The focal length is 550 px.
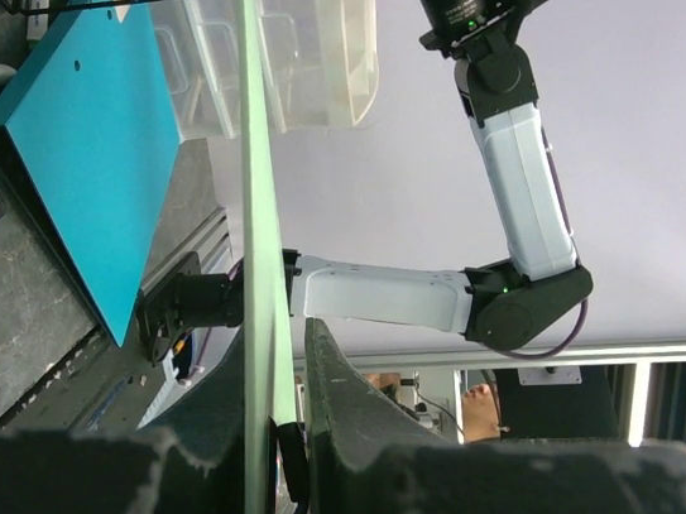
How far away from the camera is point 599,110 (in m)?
0.829

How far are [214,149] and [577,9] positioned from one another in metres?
0.568

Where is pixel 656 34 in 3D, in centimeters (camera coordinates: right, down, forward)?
(43.6, -31.1, 79.7)

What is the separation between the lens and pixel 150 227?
547 mm

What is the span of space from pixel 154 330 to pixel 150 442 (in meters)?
0.559

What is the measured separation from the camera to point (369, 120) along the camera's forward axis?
0.869 meters

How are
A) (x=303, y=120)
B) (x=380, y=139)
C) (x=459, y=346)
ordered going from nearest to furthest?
(x=303, y=120) < (x=380, y=139) < (x=459, y=346)

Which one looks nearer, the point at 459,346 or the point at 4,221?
the point at 4,221

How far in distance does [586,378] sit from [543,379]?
8.3 centimetres

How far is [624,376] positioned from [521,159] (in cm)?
293.6

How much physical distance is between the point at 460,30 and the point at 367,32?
0.183 metres

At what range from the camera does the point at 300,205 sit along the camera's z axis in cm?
91.7

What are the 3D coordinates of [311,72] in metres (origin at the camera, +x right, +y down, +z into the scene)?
(-0.037, -0.210, 0.618)

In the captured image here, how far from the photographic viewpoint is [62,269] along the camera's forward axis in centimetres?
40.3

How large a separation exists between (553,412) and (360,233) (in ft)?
1.797

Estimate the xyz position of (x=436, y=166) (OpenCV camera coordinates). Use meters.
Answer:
(0.147, -0.145, 0.887)

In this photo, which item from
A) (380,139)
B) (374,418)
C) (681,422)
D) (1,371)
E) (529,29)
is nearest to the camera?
(374,418)

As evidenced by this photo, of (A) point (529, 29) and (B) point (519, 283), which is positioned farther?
(A) point (529, 29)

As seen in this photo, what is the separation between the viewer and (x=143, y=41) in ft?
1.737

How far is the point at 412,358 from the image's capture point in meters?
0.981

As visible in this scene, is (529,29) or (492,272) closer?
(492,272)

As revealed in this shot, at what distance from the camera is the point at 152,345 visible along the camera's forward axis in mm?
549

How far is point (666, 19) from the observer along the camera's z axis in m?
0.790
